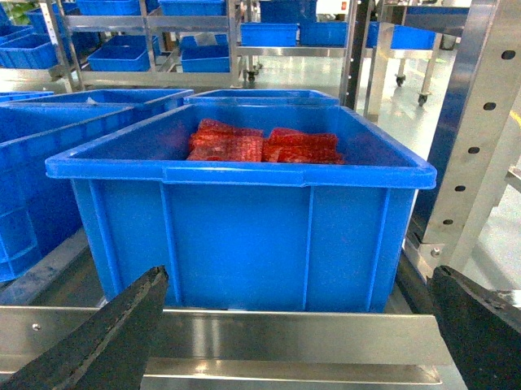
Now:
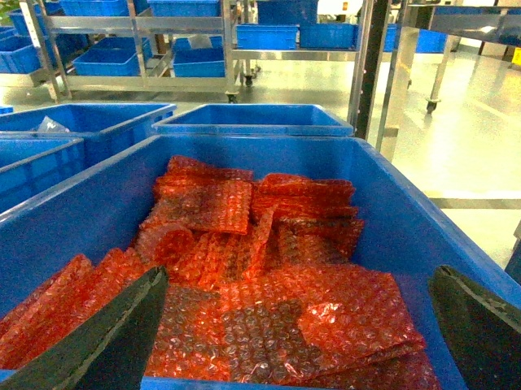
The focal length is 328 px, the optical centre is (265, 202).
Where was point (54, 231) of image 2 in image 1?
[142, 147]
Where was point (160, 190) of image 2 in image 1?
[194, 142]
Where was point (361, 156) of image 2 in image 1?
[345, 117]
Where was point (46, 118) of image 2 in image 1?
[89, 98]
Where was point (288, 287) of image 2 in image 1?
hidden
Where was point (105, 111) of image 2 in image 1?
[132, 96]
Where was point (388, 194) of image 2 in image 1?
[357, 132]
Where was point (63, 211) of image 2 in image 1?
[146, 136]
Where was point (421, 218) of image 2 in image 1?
[371, 135]
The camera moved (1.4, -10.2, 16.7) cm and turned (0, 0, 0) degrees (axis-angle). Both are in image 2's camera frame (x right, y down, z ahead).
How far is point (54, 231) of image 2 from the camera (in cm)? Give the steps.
Same point in image 1: (142, 147)
Lens distortion: small
With the camera's turn undone = (142, 147) rotated by (0, 0, 0) degrees = (142, 147)
Shift in x = 142 − 54 = 88 px
Pixels from centre = 142 − 265 = -123 px
Depth = (focal length × move right − pixels from centre × move ahead) ÷ shift = (328 × 1.4 − (-123) × 16.7) ÷ 88 = (459.2 − (-2054.1)) ÷ 88 = 2513.3 ÷ 88 = 28.6 cm
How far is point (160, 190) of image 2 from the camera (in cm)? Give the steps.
Same point in image 1: (194, 142)
Lens distortion: small
With the camera's turn undone = (194, 142) rotated by (0, 0, 0) degrees = (194, 142)
Shift in y = 142 − 190 = -48 px
Pixels from centre = 142 − 202 = -60 px
Depth = (focal length × move down − pixels from centre × move ahead) ÷ shift = (328 × (-10.2) − (-60) × 16.7) ÷ (-48) = (-3345.6 − (-1002)) ÷ (-48) = -2343.6 ÷ (-48) = 48.8 cm
